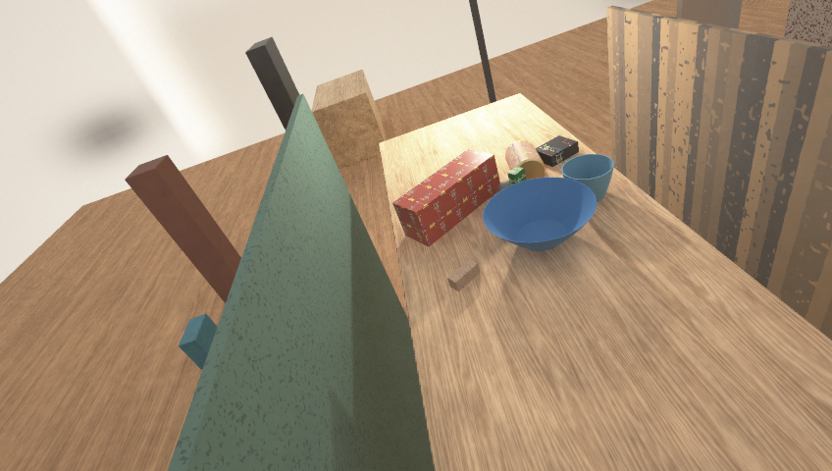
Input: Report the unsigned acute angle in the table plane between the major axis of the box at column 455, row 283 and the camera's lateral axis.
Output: 40 degrees
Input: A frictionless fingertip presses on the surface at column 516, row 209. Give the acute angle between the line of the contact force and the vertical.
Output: 49 degrees
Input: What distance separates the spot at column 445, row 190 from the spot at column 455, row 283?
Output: 8.9 inches
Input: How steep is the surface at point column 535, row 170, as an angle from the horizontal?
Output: 90 degrees
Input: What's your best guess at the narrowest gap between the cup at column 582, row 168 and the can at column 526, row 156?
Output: 2.6 inches
